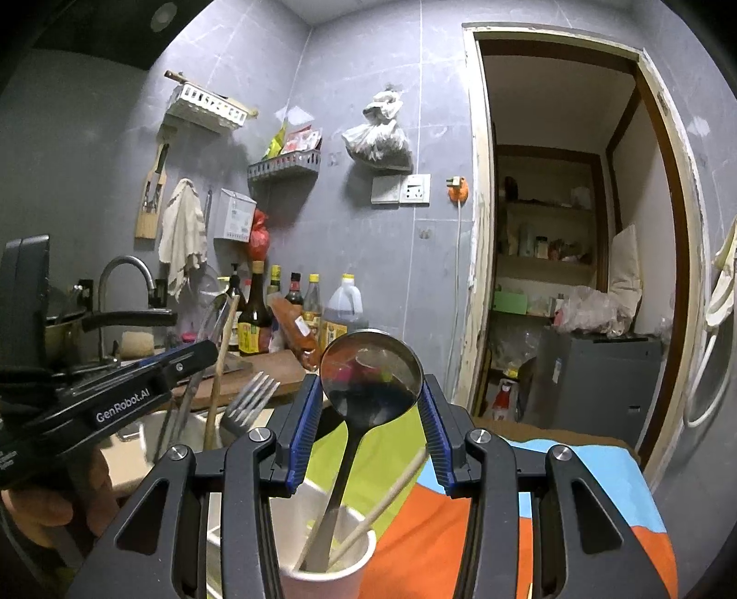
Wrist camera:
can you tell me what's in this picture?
a gripper is holding a ladle over a white container in a grey-tiled kitchen, with bottles on the counter, baskets on the wall and a doorway to another room.

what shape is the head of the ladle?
it's round, like a shallow bowl.

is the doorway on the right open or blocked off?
it's open, and you can see into the room behind it.

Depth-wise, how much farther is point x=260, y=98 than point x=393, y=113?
16.3 centimetres.

